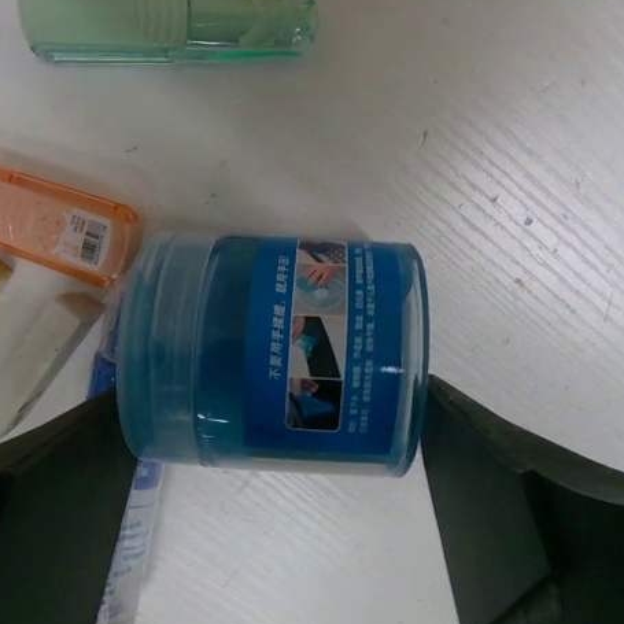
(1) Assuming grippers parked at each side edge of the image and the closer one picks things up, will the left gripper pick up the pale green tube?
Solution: yes
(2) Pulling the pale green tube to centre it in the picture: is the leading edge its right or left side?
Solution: right
